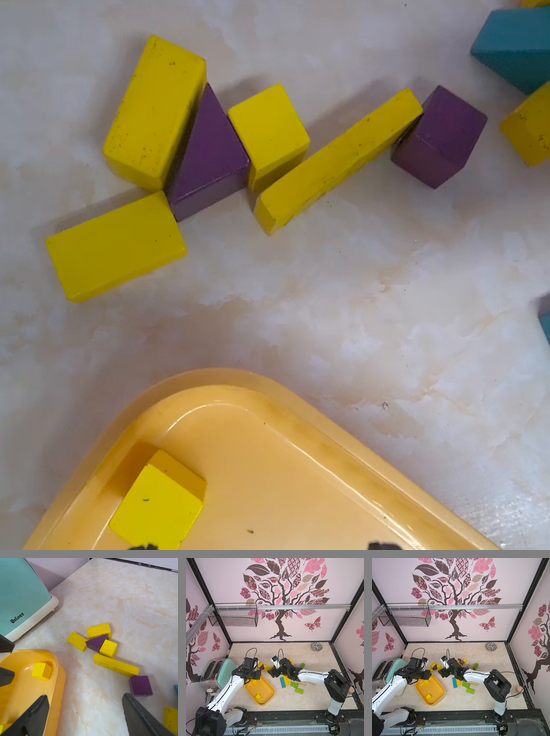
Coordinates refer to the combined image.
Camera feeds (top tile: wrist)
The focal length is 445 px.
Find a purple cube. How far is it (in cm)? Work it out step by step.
Pixel: (440, 135)
Endpoints: (415, 123), (468, 157)
Apparent span = sqrt((468 - 415)^2 + (157 - 123)^2) = 63 px
True span: about 3.0 cm
Distance = focal length * true span / apparent span = 445 * 3.0 / 63 = 21.2 cm
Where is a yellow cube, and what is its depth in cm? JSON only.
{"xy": [160, 511], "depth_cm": 18.7}
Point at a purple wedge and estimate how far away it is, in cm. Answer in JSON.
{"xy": [210, 148], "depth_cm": 20.4}
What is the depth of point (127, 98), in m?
0.201
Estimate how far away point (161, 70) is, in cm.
20.3
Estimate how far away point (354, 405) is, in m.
0.232
